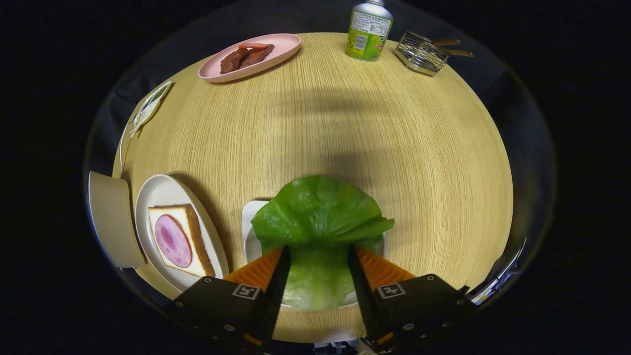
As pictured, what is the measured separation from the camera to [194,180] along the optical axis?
0.163 meters

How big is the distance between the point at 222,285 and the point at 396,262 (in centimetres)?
16.8

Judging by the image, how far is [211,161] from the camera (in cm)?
16.7

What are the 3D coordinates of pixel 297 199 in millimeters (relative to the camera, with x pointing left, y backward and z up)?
(21, -150, -16)

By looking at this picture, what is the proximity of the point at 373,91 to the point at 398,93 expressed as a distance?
4.3 cm

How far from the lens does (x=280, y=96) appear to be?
182 mm

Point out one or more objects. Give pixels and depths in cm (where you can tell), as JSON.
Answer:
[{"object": "leafy greens", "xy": [319, 222], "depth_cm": 14.4}, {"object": "bread", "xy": [180, 239]}, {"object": "white tray", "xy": [249, 217], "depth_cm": 15.3}]

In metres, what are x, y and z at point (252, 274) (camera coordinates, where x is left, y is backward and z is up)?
(0.047, -0.088, -0.072)

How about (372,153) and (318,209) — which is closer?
(318,209)

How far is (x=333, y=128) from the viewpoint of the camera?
0.174m

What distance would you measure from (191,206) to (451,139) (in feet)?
1.200

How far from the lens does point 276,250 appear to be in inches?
5.18

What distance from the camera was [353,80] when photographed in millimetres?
188

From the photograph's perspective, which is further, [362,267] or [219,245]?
[219,245]

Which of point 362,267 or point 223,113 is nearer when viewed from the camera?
point 362,267

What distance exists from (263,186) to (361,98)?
0.577ft

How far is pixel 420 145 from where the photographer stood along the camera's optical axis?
0.171m

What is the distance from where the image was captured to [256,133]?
0.568 feet
